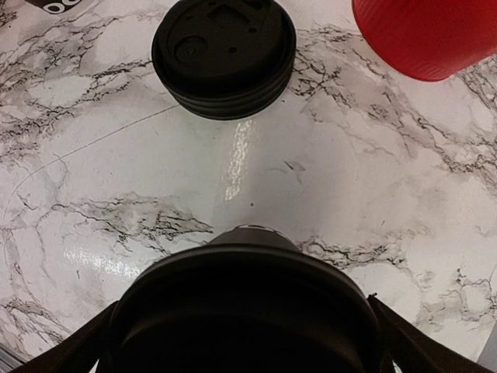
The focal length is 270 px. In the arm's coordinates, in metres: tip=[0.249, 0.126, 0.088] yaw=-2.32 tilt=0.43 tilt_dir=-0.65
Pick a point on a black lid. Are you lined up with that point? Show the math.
Black lid: at (221, 58)
Spot straight below the gripper: (249, 259)
Offset right in the picture ≈ -0.013 m
Offset up in the picture ≈ 0.117 m
Picture right, in the arm's axes = (cos(yaw), sin(yaw)) = (cos(-2.32), sin(-2.32)) = (-0.681, -0.732)
Picture up, in the arm's axes = (-sin(yaw), cos(yaw)) = (0.732, -0.681)
Move = offset right × picture right + offset up × picture up = -0.013 × (-0.681, -0.732) + 0.117 × (0.732, -0.681) = (0.094, -0.070) m
New position = tip + move = (0.249, 0.126) + (0.094, -0.070) = (0.343, 0.056) m
Distance to move = √(0.094² + (-0.070)²) = 0.117 m
Lined up (within 0.02 m)? 0.117 ≥ 0.02, so no
